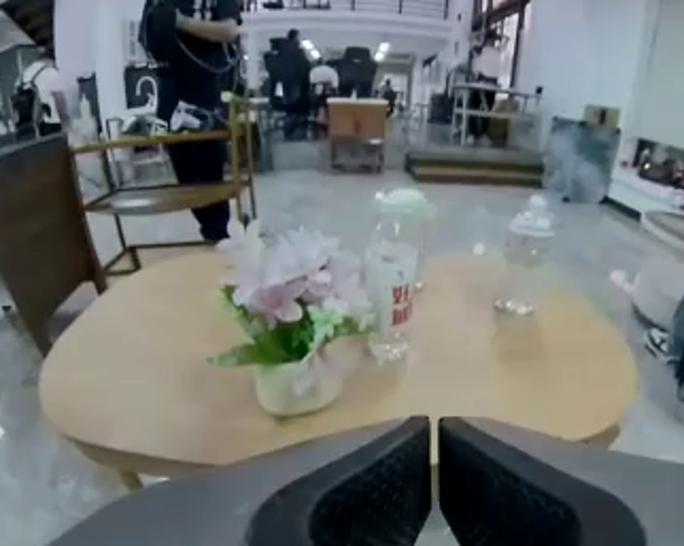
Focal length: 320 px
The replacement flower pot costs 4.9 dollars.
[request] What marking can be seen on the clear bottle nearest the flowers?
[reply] It has bold red lettering on its side.
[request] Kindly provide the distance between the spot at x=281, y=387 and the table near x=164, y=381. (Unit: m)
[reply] 0.20 m
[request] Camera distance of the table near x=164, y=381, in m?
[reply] 0.43 m
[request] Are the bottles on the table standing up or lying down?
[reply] They are standing upright.
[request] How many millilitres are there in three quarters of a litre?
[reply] There are 750 millilitres in three quarters of a litre.
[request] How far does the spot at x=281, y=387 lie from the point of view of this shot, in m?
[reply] 0.35 m
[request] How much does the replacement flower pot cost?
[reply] 4.9 dollars
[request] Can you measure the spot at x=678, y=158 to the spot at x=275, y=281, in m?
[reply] 3.18 m
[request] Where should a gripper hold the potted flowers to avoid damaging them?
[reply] By the pot, not the petals
